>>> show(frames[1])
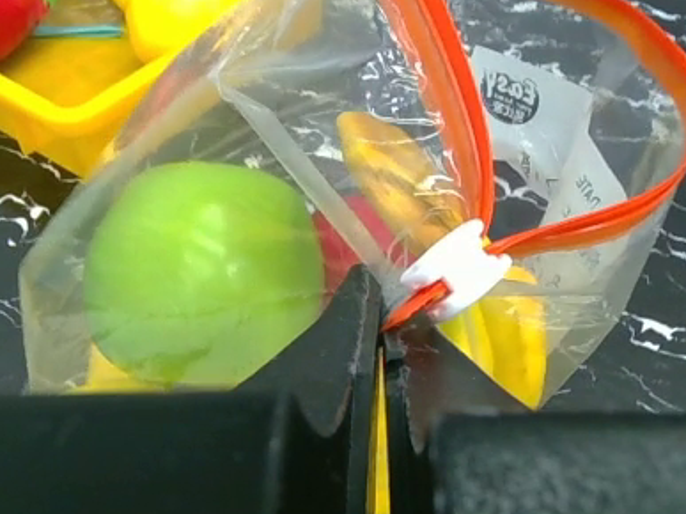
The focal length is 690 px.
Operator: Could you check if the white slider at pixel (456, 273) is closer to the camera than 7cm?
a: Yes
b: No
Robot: b: No
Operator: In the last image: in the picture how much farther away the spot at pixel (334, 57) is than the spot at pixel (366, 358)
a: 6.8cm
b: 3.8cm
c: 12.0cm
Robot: b: 3.8cm
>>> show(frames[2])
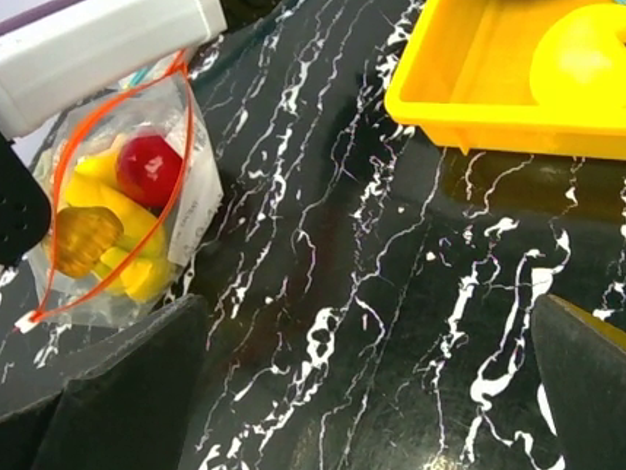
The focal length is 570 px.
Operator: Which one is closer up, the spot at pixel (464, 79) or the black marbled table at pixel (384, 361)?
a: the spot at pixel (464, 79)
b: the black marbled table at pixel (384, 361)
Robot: b: the black marbled table at pixel (384, 361)
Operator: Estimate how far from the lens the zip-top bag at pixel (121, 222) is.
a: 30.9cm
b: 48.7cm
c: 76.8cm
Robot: b: 48.7cm
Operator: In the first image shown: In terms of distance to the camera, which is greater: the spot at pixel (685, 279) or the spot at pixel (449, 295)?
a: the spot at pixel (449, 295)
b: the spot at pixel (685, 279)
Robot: b: the spot at pixel (685, 279)
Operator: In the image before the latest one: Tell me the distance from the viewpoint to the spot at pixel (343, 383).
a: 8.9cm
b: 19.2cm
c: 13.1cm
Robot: a: 8.9cm
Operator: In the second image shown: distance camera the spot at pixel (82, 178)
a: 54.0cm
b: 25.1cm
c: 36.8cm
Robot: a: 54.0cm
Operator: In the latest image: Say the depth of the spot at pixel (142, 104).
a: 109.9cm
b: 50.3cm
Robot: b: 50.3cm
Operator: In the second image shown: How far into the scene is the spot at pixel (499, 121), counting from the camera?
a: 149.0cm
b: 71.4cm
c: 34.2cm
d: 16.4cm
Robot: c: 34.2cm
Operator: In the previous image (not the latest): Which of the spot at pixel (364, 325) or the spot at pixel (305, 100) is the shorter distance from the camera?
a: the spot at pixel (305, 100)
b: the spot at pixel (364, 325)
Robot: b: the spot at pixel (364, 325)
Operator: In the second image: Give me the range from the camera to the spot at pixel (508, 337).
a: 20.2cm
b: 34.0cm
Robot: b: 34.0cm
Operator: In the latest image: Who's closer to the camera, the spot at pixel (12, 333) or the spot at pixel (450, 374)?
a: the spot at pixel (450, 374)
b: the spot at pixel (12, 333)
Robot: a: the spot at pixel (450, 374)
